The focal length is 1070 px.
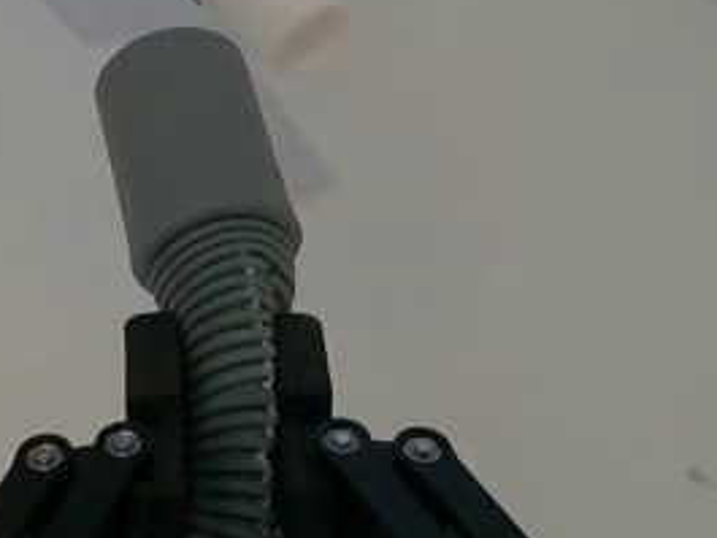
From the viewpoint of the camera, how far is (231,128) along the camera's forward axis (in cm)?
17.9

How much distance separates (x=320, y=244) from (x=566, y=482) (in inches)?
3.79

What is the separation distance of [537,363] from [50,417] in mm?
137

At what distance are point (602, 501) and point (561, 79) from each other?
17.2 cm

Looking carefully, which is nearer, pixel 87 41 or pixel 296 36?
pixel 296 36

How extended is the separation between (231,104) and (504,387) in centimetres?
15.2

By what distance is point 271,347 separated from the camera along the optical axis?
0.540 feet

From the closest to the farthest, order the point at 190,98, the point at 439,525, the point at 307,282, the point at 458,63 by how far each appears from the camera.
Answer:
the point at 439,525
the point at 190,98
the point at 307,282
the point at 458,63

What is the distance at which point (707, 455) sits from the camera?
307mm

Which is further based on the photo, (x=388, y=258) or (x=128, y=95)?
(x=388, y=258)

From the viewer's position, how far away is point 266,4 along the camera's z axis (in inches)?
8.22

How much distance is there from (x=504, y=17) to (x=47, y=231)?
8.19 inches

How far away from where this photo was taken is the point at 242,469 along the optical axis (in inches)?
6.17

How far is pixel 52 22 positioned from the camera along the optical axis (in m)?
0.361

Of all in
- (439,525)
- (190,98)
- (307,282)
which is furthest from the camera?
(307,282)

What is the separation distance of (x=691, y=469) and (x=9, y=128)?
0.221 m

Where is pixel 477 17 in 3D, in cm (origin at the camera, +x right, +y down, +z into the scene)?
(4.5, -9.7, 41.8)

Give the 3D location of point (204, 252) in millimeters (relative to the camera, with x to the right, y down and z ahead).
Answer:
(-25, -3, 170)

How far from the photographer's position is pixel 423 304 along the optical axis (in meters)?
0.319

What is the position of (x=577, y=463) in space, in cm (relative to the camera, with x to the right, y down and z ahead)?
(5.6, 5.1, 29.6)

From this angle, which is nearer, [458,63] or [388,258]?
[388,258]

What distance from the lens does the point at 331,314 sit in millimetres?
309

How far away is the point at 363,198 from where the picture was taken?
0.341 metres
